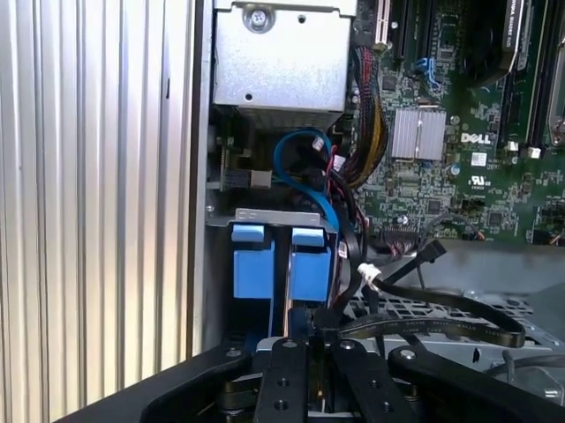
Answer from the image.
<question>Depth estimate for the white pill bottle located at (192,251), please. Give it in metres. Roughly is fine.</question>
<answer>not in view</answer>
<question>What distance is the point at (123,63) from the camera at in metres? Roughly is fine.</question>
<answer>0.32 m</answer>
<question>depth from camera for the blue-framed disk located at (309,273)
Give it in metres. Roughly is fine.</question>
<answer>0.18 m</answer>
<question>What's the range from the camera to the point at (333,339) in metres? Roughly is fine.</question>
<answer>0.13 m</answer>
